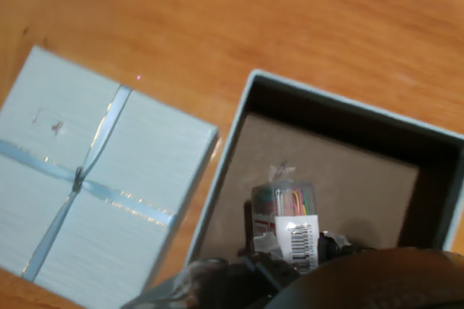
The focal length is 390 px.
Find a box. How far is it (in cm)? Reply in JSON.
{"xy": [72, 224], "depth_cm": 27.4}
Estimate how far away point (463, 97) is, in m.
0.314
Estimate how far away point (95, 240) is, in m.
0.272
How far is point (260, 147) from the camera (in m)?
0.309
